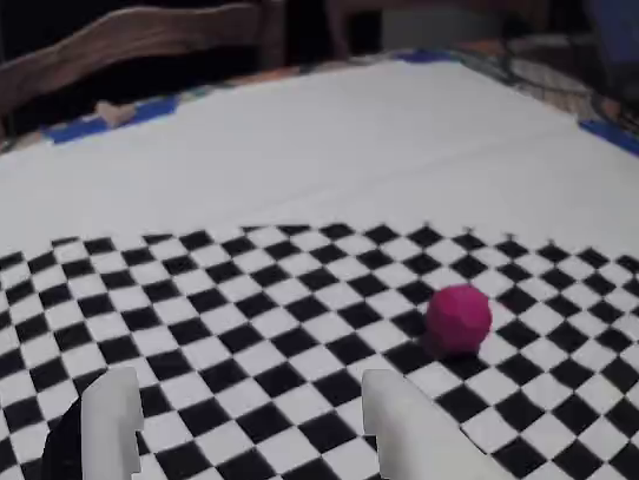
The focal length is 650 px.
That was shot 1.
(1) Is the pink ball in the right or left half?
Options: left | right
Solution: right
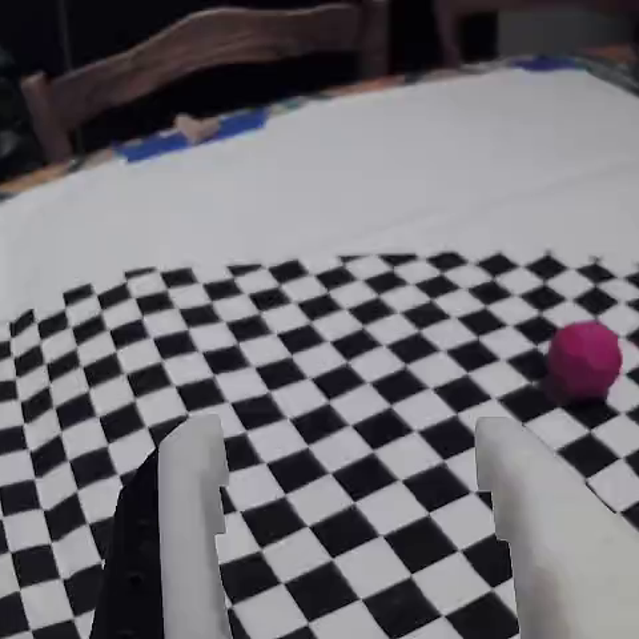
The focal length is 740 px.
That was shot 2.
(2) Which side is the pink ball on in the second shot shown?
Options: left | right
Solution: right
